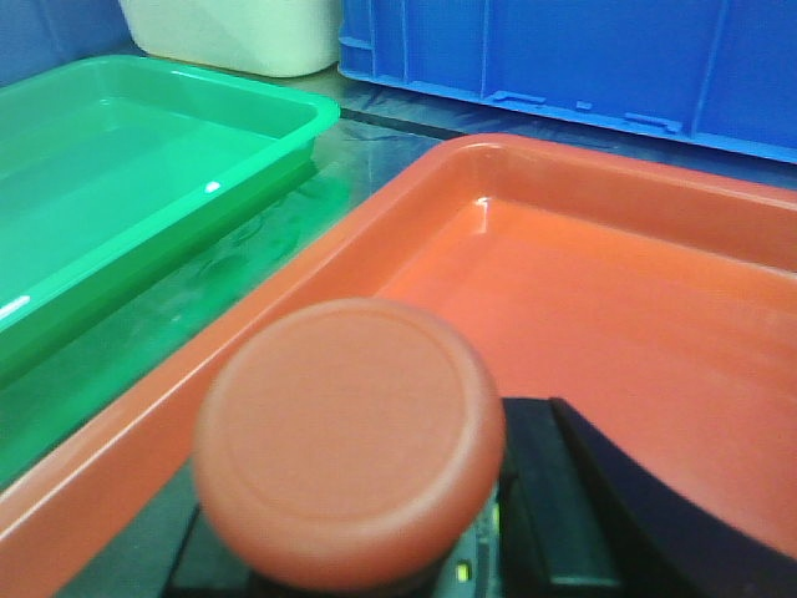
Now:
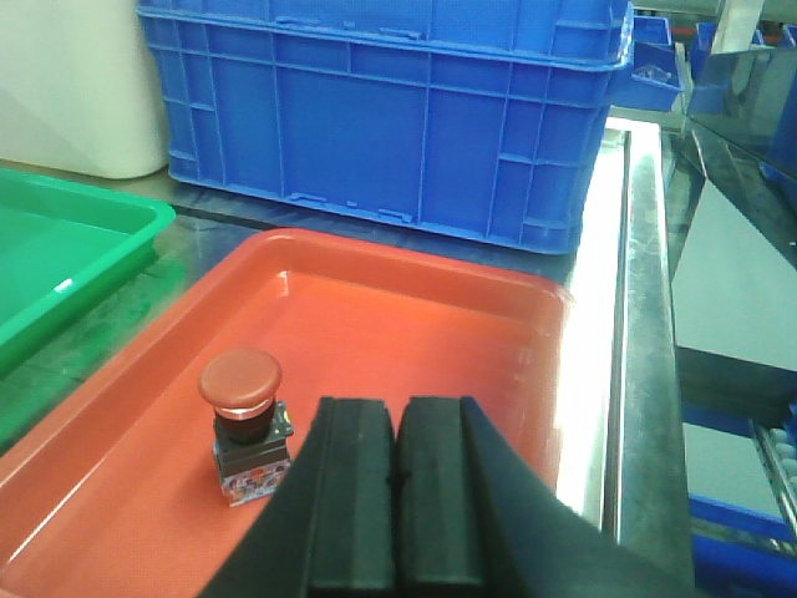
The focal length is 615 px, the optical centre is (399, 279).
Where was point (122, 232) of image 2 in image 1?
[275, 136]
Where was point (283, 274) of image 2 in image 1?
[481, 201]
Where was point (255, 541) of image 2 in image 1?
on the gripper
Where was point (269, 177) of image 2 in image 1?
[466, 69]
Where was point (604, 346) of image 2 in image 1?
out of view
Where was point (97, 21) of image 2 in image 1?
out of view
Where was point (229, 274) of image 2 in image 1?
[406, 196]
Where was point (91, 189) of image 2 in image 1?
[243, 82]
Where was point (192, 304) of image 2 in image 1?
[350, 236]
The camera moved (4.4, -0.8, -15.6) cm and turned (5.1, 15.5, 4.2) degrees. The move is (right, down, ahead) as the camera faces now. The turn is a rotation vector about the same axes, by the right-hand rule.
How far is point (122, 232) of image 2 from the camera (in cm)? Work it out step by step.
In image 1: (275, 136)
Lens distortion: small
Without the rotation = (275, 136) rotated by (-5.1, -15.5, -4.2) degrees = (81, 198)
Parallax in x = 81 - 122 = -41 px
Pixels from centre = 81 - 399 = -318 px
Depth = (focal length * move right - pixels from centre * move ahead) / parallax = (615 * 4.4 - (-318) * (-15.6)) / (-41) = (2706 - 4960.8) / (-41) = -2254.8 / (-41) = 55.0 cm
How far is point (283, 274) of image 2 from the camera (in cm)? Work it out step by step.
In image 1: (481, 201)
Lens distortion: small
Without the rotation = (481, 201) rotated by (-5.1, -15.5, -4.2) degrees = (310, 257)
Parallax in x = 310 - 283 = 27 px
Pixels from centre = 310 - 399 = -89 px
Depth = (focal length * move right - pixels from centre * move ahead) / parallax = (615 * 4.4 - (-89) * (-15.6)) / 27 = (2706 - 1388.4) / 27 = 1317.6 / 27 = 48.8 cm
